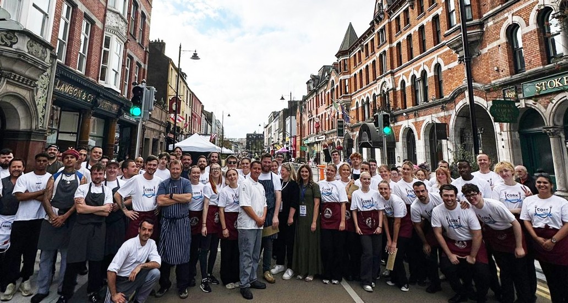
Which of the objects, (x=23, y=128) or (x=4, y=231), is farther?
(x=23, y=128)

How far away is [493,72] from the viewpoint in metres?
12.9

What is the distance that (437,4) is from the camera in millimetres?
17188

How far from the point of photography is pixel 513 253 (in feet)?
12.0

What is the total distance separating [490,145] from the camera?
14383 mm

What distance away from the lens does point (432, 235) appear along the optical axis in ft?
14.3

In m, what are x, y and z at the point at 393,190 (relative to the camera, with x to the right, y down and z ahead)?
(2.39, 0.84, 5.31)

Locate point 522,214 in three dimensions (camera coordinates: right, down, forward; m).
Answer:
(3.61, 0.95, 3.70)

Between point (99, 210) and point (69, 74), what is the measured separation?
9.16 m

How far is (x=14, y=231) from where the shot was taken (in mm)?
3812

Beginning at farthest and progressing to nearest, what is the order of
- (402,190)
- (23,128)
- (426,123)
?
(426,123) > (23,128) > (402,190)

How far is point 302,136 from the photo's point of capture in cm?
4884

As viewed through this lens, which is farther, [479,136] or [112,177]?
[479,136]

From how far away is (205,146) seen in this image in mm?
14422

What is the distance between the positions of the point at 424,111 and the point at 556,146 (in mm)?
8390

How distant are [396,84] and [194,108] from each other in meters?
29.1

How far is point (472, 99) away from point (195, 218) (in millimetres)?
9241

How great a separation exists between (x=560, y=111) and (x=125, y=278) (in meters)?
15.9

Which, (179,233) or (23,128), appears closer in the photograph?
(179,233)

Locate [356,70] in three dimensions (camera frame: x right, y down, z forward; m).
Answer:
(8.56, -9.46, 28.66)

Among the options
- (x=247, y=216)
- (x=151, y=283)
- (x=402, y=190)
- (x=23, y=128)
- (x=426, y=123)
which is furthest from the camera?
(x=426, y=123)

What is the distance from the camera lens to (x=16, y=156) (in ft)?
25.8

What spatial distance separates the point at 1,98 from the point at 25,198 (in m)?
5.65
